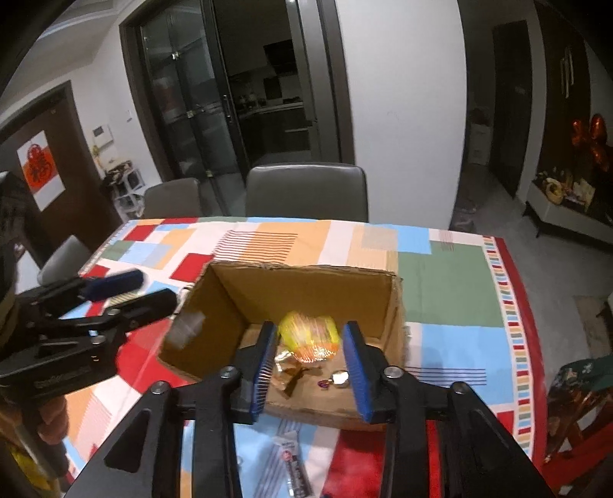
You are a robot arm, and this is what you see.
When the point at (265, 143) and the point at (198, 130) are compared by distance to the camera, the closer is the point at (198, 130).
The point at (198, 130) and the point at (140, 279) sit about 6 feet from each other.
The distance between the lens and the point at (270, 95) is 10 feet.
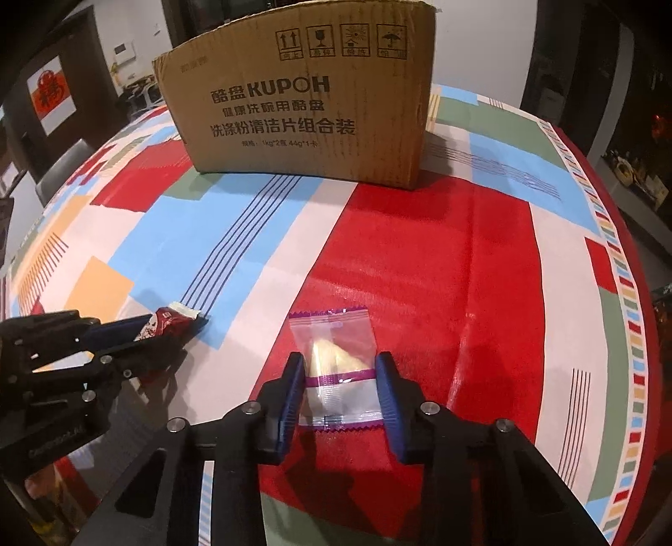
When the point at (531, 170) and the point at (367, 75) are compared by distance to the camera, the closer is the point at (367, 75).
The distance between the lens and the point at (158, 144) is 1 foot.
